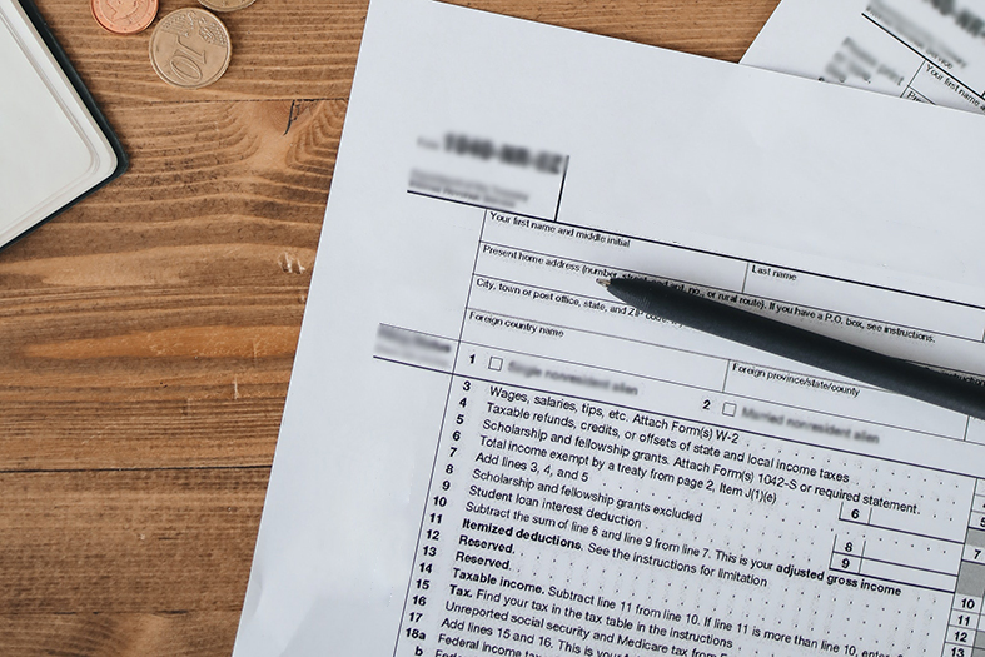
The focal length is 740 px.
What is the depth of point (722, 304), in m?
0.177
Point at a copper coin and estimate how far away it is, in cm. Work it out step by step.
Pixel: (190, 48)
Edge pixels: (150, 45), (232, 51)
Size in pixels = √((232 - 150)² + (51 - 45)²) = 82 px
True size ≈ 2.0 cm
Depth = focal length × true size / size in pixels = 740 × 2.0 / 82 = 18.0 cm
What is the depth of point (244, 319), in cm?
18.0
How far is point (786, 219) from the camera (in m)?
0.179
